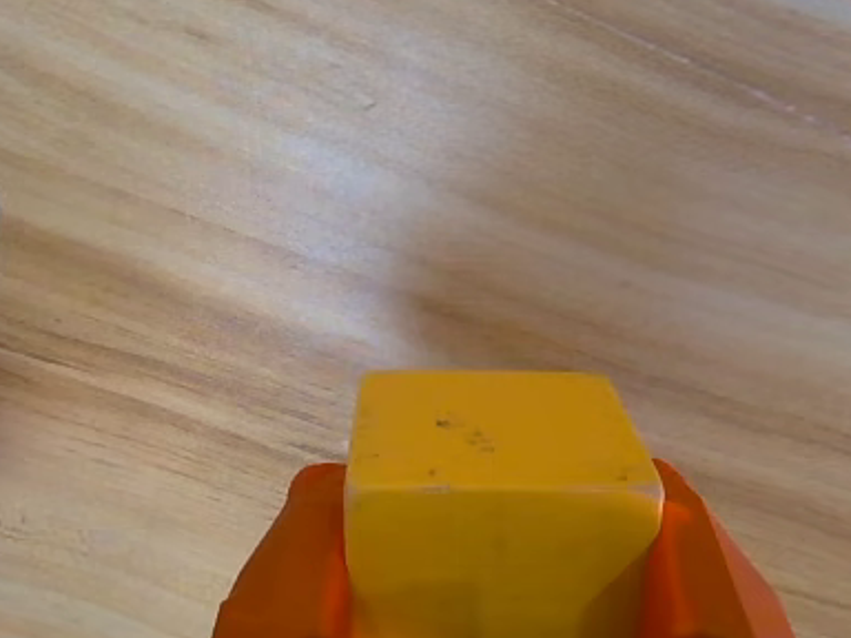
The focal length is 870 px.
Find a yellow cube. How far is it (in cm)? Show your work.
Location: (495, 477)
Opposite edges: (344, 538), (654, 538)
Span in pixels = 654 - 344 = 310 px
Physical span ~ 4.2 cm
Depth = focal length * physical span / span in pixels = 870 * 4.2 / 310 = 11.8 cm
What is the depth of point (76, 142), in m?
0.172
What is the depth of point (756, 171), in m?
0.165
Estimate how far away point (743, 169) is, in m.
0.165
